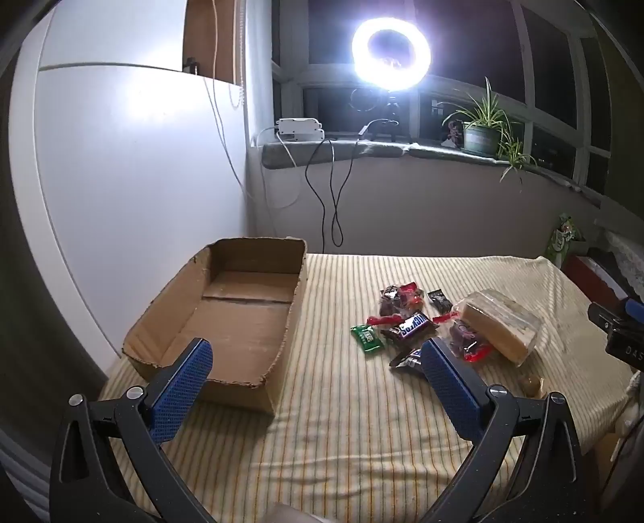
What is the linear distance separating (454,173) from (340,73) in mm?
964

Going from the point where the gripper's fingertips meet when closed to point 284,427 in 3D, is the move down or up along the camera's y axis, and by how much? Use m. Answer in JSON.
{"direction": "down", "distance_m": 0.112}

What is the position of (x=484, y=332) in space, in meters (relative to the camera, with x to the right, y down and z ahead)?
(0.197, 0.078, 0.237)

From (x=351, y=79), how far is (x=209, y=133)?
1.084 metres

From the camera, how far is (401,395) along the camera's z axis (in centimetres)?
21.5

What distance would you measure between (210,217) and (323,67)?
1184 millimetres

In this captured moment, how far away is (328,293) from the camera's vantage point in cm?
36.5

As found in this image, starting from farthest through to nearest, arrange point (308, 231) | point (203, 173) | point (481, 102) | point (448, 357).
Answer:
point (481, 102)
point (308, 231)
point (203, 173)
point (448, 357)

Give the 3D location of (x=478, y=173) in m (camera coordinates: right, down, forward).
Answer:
(0.509, -0.297, 0.623)

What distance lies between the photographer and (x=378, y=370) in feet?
0.806

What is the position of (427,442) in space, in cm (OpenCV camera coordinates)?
(9.9, 15.8, 16.6)

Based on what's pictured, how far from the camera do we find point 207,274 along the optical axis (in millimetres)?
376

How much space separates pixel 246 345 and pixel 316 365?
8.7cm

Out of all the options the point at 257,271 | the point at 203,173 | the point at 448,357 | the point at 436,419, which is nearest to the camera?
the point at 448,357

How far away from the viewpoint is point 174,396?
68 mm

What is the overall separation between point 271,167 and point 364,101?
0.944 meters

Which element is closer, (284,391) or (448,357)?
(448,357)

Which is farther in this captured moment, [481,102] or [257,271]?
[481,102]

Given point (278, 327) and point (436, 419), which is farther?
point (278, 327)

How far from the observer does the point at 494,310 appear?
24.2cm

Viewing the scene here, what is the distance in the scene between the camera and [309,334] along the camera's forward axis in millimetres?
298

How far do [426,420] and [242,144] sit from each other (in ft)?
2.468

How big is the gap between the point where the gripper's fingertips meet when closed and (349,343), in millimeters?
167

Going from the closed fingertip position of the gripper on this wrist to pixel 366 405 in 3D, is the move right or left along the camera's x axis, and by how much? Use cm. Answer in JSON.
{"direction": "right", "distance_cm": 4.7}

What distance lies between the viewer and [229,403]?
0.631ft

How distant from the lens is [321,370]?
0.814 ft

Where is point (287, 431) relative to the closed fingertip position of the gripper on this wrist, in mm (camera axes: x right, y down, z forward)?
(-27, 113, 57)
